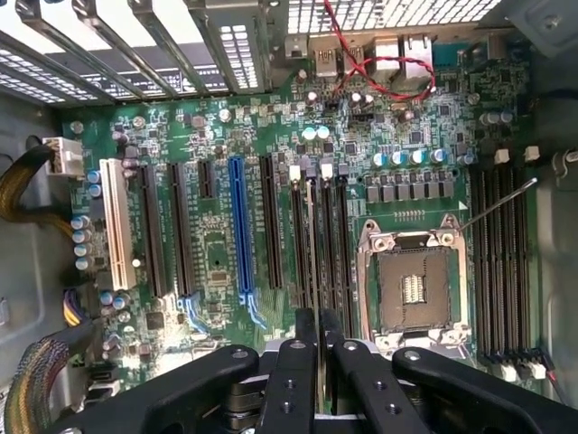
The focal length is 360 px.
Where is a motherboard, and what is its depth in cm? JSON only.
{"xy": [229, 212], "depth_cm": 24.5}
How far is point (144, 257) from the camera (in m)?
0.240
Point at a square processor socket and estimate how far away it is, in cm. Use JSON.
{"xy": [414, 284], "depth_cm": 24.8}
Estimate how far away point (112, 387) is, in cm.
24.4
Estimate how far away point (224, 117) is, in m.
0.239
